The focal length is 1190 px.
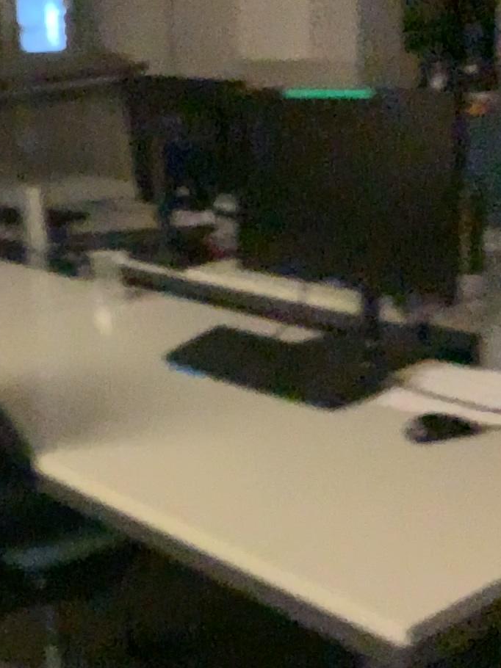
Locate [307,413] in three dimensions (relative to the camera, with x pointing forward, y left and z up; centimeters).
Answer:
(206, -10, -14)

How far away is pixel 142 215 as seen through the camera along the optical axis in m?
3.72

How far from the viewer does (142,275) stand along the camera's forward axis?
9.99ft

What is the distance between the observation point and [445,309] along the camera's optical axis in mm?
2147

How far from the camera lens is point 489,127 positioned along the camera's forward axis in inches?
136

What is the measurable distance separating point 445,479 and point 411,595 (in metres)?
0.35

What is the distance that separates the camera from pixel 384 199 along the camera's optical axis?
216 cm

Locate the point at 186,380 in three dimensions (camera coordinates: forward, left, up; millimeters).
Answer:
(2239, 121, -88)

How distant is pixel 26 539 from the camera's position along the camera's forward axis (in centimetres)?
221

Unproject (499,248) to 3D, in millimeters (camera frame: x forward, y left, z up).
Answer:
(2859, -580, 196)

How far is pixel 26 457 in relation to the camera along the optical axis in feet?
6.37

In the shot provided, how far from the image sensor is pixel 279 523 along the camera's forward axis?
1.65 metres

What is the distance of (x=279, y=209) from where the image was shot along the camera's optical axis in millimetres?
2356
